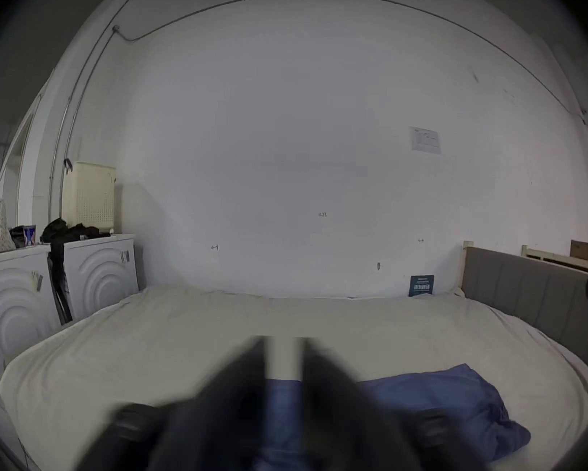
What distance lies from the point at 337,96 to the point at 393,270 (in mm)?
1115

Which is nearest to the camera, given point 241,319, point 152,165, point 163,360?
point 163,360

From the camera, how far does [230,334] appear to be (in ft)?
2.183

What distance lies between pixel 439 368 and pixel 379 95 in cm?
143.6

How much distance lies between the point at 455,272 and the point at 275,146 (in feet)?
4.562

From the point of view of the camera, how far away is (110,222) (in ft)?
3.595

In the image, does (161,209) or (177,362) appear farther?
(161,209)

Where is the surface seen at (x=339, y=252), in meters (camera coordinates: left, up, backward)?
(-0.255, -0.093, -1.140)

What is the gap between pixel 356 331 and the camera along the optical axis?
0.698 metres

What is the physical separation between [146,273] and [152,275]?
0.222 ft

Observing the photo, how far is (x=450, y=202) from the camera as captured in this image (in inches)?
41.76

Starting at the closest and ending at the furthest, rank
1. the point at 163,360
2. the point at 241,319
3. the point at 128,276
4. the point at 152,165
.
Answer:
the point at 163,360
the point at 241,319
the point at 128,276
the point at 152,165

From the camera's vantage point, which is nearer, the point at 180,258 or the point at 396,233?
the point at 396,233

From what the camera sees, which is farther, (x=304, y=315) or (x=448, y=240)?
(x=448, y=240)

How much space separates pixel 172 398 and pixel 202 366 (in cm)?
14.5

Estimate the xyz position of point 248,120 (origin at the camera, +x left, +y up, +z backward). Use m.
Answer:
(0.276, 0.721, -1.137)

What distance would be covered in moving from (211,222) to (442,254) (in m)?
1.461

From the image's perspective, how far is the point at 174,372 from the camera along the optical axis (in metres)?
0.414

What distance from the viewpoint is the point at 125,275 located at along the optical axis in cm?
101.9

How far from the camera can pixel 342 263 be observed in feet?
3.741

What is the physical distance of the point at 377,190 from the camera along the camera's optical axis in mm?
1103

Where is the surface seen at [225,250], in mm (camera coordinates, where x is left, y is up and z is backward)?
(415, -88, -1195)

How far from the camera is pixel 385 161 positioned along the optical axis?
108.7cm
